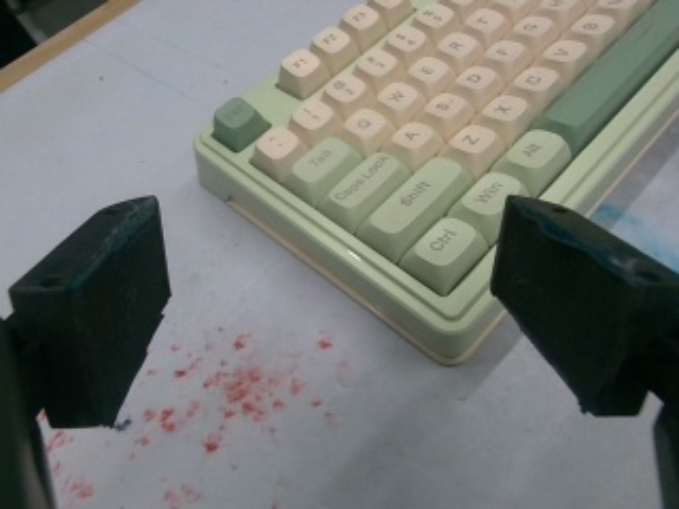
- the spot at pixel (x=274, y=56) camera range: 0.28 metres
- the spot at pixel (x=253, y=151) camera range: 0.18 metres
- the spot at pixel (x=414, y=488) camera range: 0.13 metres
- the spot at pixel (x=643, y=350) camera range: 0.08 metres
- the spot at pixel (x=79, y=317) camera range: 0.07 metres
- the spot at pixel (x=219, y=39) camera range: 0.31 metres
- the spot at pixel (x=559, y=49) observed depth: 0.18 metres
